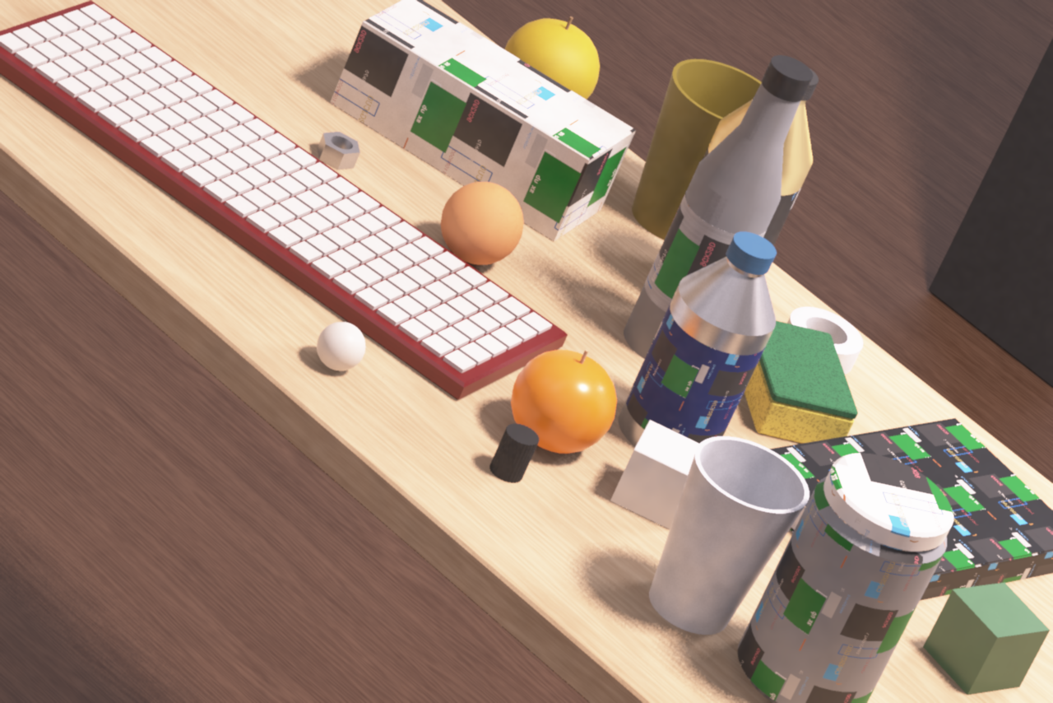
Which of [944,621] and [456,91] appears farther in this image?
[456,91]

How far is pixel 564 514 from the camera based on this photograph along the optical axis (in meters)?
2.91

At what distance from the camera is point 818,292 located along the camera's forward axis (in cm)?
478.3

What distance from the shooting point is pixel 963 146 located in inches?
204.63

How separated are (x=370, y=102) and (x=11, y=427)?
90.9 cm

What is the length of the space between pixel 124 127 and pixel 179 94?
77 millimetres

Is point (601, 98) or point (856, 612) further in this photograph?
point (601, 98)

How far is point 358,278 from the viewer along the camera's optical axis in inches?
119.10

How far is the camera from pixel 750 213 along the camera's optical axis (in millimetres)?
3044

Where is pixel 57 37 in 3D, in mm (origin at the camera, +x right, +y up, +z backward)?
(-324, 217, -3148)

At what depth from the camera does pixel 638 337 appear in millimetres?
3106

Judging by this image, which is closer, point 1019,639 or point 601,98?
point 1019,639

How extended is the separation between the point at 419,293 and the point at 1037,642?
18.63 inches

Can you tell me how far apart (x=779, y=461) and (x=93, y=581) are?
1.17 meters

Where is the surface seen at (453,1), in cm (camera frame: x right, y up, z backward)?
(-8.0, 38.6, -503.0)

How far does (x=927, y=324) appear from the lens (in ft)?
15.79

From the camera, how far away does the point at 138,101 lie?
10.203 ft
